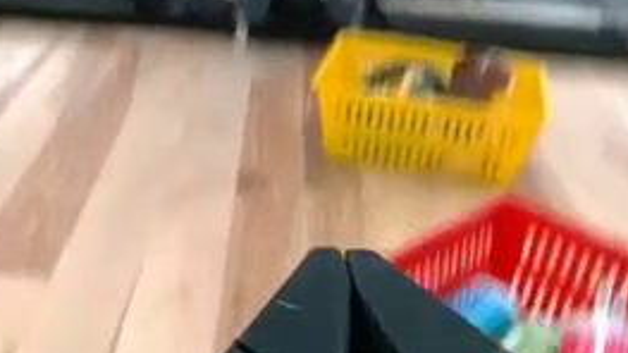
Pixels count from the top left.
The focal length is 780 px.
Input: Between point 144,320 and point 5,294, how far is it? Use centimetres.
Output: 7.1
Input: Let me know the depth of point 144,320. Use centimetres.
Output: 37.1
Input: Camera-to-point 333,332 range? Use centimetres.
Output: 7.9
Input: Find the depth of point 292,313. Use centimetres.
Output: 8.3
Input: what's the real distance point 10,153 to point 292,313
Use centimetres.
Output: 46.1
Input: how far away is point 447,339 from the camera in this shot
Use centimetres.
Output: 7.8
